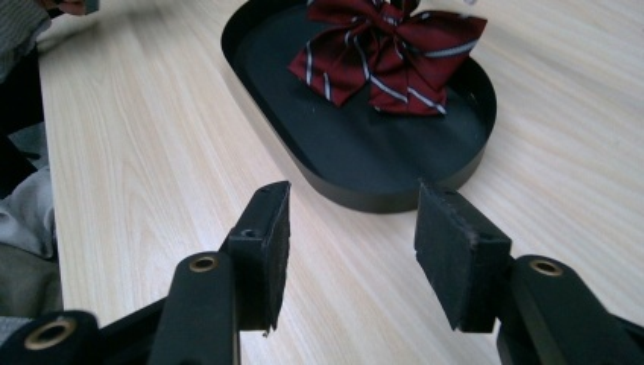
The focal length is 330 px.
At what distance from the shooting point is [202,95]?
334 millimetres

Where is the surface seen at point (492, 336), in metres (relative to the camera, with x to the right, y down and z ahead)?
(0.094, 0.085, 0.180)

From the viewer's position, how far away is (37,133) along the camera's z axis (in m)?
1.377

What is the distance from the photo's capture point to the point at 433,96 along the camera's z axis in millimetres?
266

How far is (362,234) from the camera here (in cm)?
22.5

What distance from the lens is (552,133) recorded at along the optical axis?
0.239 meters

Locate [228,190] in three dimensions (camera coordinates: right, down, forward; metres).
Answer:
(-0.074, 0.007, 0.265)

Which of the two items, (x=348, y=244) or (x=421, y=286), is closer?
(x=421, y=286)

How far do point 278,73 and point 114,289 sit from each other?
23.1 cm

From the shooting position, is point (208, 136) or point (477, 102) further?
point (208, 136)

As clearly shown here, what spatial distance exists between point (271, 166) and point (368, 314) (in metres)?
0.136

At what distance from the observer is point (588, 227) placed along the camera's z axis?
7.91 inches

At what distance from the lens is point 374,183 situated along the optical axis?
243 millimetres

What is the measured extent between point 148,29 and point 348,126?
1.066 ft

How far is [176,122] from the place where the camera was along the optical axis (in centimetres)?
31.9

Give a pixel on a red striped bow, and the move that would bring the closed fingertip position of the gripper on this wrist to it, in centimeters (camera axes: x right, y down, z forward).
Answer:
(391, 50), offset (4.7, -11.2, 15.1)

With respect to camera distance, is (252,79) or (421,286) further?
(252,79)

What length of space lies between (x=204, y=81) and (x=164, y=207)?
0.148 m
